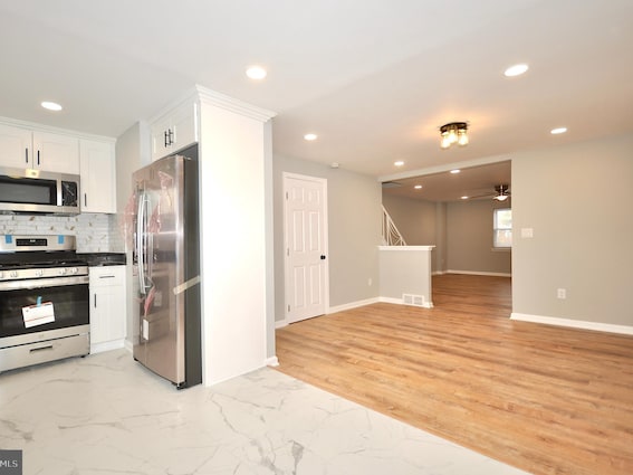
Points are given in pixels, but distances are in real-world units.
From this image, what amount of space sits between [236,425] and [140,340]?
54.9 inches

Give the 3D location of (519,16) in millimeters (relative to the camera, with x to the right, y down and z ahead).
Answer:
(1097, -1199, 1828)

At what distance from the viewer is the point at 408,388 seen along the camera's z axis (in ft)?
8.41

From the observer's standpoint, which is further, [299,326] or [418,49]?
[299,326]

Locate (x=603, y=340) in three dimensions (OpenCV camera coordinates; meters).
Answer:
(3.18, 1.14, 3.79)

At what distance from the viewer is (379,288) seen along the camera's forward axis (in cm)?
620

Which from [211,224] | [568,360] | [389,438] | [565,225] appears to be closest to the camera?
[389,438]

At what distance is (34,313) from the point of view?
286 centimetres

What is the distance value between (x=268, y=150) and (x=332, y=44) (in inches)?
48.4

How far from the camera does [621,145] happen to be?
160 inches

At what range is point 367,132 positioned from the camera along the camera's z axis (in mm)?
3718

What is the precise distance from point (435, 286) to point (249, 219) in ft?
20.9

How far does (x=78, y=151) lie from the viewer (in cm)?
342

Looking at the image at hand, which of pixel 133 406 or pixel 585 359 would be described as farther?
pixel 585 359

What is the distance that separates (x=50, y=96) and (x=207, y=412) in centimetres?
273

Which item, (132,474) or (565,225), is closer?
(132,474)

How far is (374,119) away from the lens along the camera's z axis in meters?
3.32

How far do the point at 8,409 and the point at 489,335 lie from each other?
4.52m

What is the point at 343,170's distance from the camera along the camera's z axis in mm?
5568

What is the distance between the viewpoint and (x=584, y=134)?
4032 millimetres

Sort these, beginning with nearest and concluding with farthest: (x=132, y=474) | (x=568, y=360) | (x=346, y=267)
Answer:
(x=132, y=474), (x=568, y=360), (x=346, y=267)

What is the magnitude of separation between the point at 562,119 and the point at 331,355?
11.1ft

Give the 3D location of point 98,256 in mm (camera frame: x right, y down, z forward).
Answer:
(-2361, 204, 3443)
